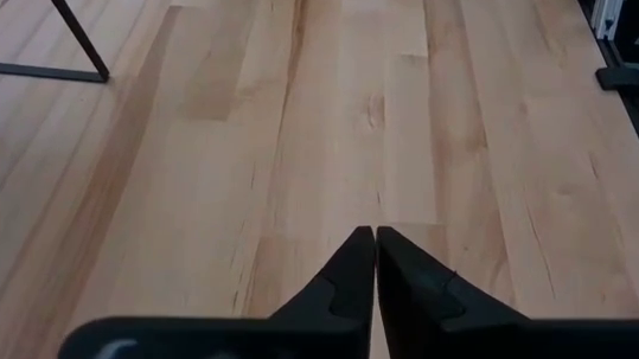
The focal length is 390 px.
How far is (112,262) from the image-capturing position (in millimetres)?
274

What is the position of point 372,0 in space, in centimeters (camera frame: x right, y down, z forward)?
(6.1, -20.4, 43.4)

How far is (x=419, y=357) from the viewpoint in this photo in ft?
0.23

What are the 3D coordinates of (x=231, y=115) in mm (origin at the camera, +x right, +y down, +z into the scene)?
(-76, -56, 344)

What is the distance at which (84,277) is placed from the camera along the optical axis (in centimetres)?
26.9

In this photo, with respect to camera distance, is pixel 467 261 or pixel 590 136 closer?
pixel 467 261

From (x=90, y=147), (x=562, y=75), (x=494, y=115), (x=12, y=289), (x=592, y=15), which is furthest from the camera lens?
(x=592, y=15)

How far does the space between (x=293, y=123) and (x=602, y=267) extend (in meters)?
0.27

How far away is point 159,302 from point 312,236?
0.365ft

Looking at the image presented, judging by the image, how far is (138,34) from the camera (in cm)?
39.7

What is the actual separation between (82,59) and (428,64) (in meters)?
0.34

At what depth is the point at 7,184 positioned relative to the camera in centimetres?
30.6

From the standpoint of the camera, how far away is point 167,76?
0.37 metres

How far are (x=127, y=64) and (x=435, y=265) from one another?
383mm

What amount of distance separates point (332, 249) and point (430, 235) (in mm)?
75

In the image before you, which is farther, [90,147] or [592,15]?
[592,15]

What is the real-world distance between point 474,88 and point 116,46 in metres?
0.35

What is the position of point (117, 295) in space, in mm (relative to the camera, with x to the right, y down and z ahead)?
(-133, 77, 262)

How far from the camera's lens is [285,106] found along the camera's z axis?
350 mm

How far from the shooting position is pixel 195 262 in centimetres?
27.4

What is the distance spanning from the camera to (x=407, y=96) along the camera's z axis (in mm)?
359

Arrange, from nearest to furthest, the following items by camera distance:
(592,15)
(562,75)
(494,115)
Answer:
(494,115) → (562,75) → (592,15)
